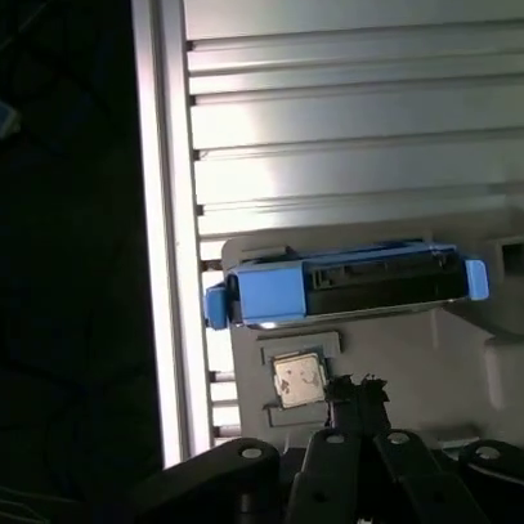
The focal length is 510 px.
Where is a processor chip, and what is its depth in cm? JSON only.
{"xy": [300, 379], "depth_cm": 34.3}
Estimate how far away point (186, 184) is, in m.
0.363
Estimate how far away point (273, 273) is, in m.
0.206
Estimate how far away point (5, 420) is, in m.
1.126
